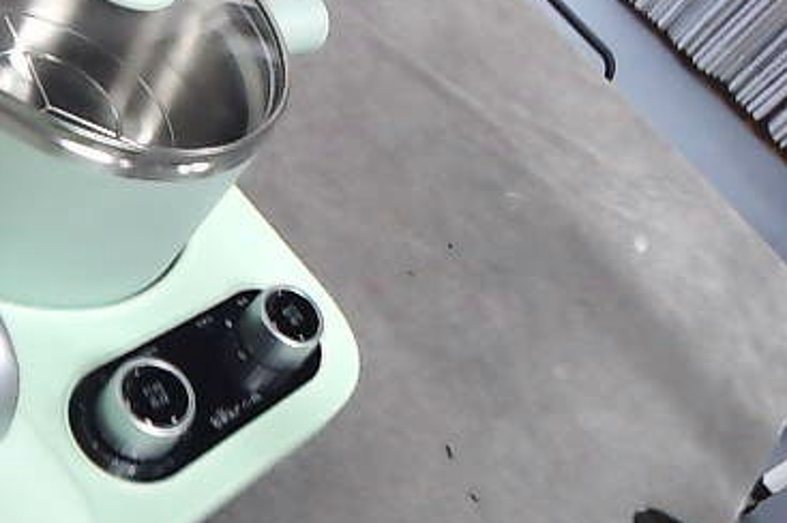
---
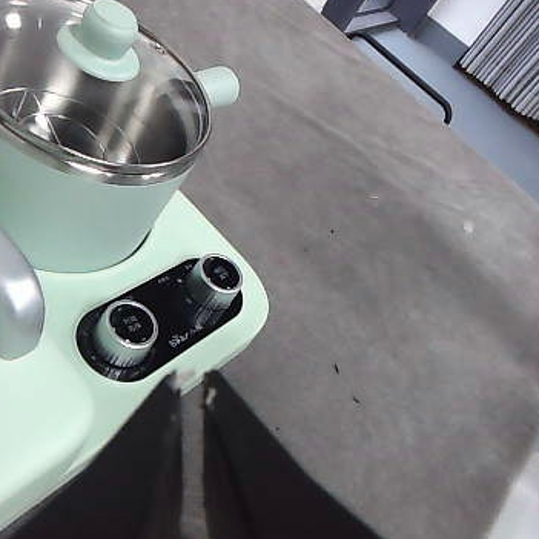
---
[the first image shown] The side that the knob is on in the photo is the left.
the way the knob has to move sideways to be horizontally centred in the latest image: right.
